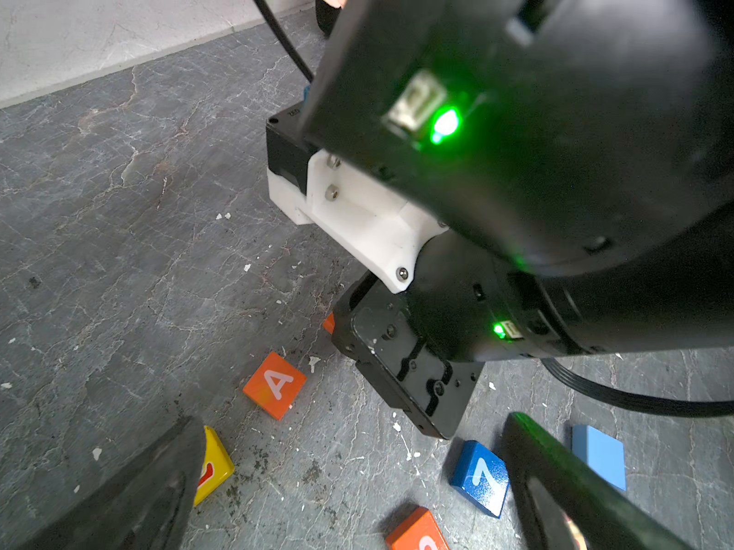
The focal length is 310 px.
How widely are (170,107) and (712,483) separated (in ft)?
1.849

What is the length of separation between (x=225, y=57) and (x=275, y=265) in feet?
0.901

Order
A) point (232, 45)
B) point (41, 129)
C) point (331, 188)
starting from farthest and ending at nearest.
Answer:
point (232, 45)
point (41, 129)
point (331, 188)

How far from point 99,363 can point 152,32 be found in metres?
0.356

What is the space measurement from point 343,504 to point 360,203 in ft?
0.561

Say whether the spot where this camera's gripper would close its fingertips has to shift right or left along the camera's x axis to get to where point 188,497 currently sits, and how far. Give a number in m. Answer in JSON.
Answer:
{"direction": "left", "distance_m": 0.047}

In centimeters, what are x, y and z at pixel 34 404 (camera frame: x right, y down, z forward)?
(-19.6, 7.1, 17.4)

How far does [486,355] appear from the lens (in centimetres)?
11.9

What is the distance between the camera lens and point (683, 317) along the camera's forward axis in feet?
0.230

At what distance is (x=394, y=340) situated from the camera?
0.422ft

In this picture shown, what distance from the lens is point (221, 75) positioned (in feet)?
1.106

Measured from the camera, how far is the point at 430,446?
219 mm

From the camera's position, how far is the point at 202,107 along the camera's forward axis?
0.310m

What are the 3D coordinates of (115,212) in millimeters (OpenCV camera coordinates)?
(-203, -47, 237)

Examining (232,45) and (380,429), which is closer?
(380,429)

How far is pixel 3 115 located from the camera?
0.252 metres

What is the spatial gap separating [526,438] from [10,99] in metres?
0.455

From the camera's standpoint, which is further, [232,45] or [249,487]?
[232,45]

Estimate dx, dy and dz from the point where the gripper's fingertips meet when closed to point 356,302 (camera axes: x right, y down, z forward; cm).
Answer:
(-0.1, -3.5, 4.8)

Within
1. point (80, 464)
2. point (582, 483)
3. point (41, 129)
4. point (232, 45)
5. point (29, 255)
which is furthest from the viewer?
point (232, 45)

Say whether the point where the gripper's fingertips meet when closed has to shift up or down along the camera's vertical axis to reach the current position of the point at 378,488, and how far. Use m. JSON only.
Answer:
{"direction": "down", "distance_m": 0.080}

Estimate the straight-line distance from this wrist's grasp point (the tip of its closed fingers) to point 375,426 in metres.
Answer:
0.129

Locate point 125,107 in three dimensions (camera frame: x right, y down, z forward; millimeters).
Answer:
(-238, -154, 286)

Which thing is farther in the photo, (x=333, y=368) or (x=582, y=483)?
(x=333, y=368)

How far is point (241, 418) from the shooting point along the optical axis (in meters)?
0.198

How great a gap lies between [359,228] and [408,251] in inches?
0.92

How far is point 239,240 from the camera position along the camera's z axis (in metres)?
0.252
